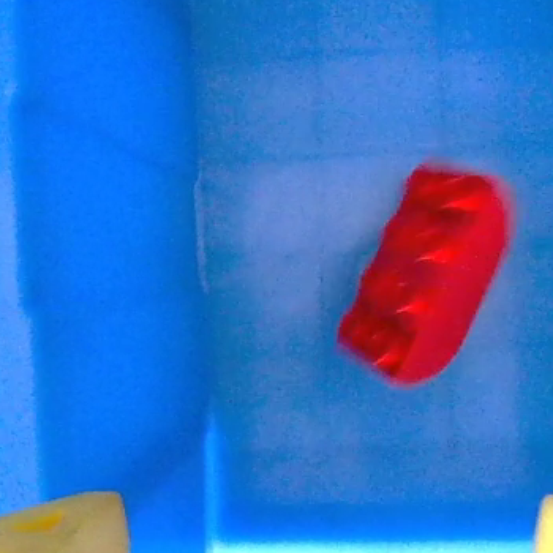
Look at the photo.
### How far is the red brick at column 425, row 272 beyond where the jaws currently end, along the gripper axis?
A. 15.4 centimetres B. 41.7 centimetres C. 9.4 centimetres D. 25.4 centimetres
C

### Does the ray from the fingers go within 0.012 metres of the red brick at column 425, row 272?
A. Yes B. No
B

